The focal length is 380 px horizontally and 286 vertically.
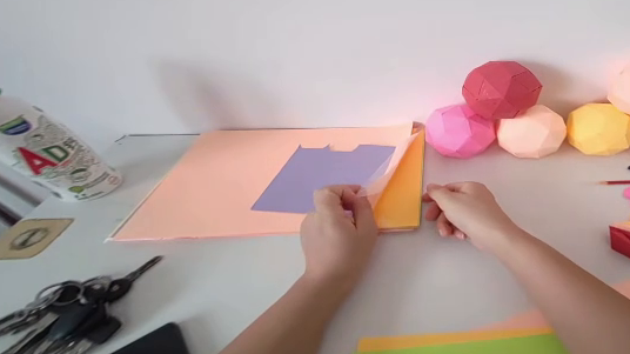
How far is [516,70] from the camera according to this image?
13.95 inches

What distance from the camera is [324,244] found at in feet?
1.249

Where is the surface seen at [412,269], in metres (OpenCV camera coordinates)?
(0.094, 0.120, 0.394)

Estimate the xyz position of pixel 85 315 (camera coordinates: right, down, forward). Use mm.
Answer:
(-173, 142, 451)

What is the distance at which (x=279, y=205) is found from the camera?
0.509m

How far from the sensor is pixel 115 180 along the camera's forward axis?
1.995ft

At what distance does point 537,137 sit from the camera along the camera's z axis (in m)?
0.405

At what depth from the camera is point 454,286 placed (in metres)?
0.368

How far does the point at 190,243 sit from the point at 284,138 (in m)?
0.192

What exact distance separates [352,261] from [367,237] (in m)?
0.028

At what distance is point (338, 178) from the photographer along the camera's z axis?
52.5cm

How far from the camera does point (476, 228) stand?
1.141 feet

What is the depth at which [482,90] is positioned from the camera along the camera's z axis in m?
0.372

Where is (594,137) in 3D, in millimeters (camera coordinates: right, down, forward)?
(337, -52, 392)

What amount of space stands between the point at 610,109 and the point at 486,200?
23.9cm

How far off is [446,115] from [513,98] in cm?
9.9
